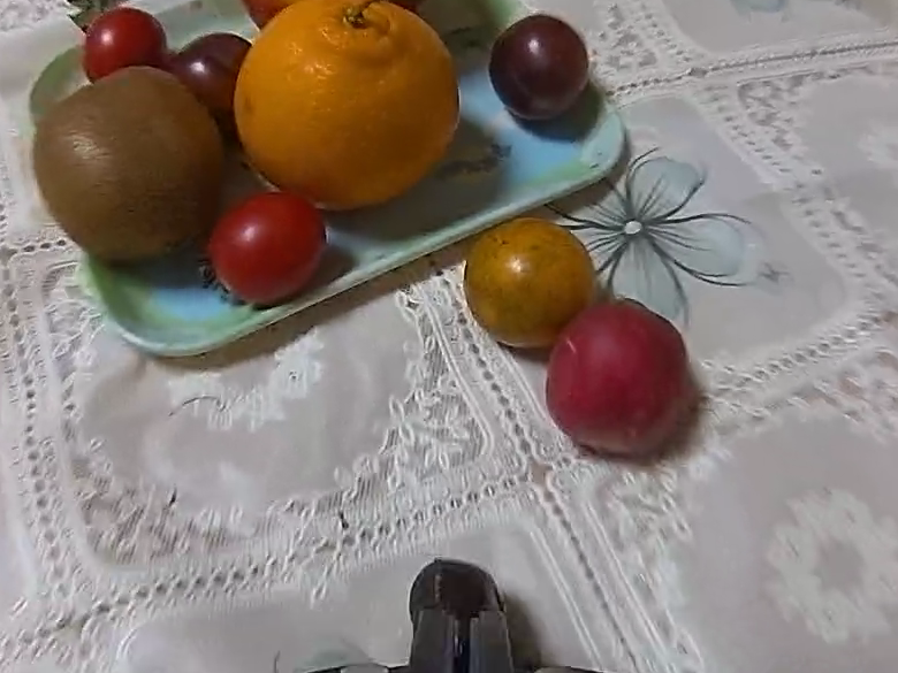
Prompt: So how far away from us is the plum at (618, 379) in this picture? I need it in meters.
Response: Estimated at 0.223 meters.

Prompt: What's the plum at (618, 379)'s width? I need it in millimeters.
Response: The plum at (618, 379): about 41 millimeters.

